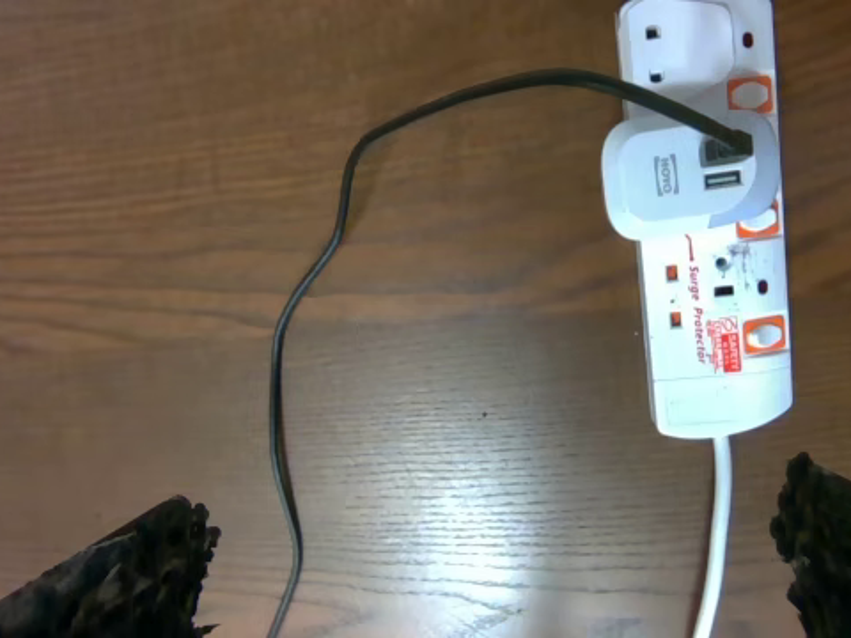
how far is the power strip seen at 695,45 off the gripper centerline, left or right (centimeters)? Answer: Right: 9.7 centimeters
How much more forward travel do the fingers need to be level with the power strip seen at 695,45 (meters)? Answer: Around 0.200 meters
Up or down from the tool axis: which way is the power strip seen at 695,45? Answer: Up
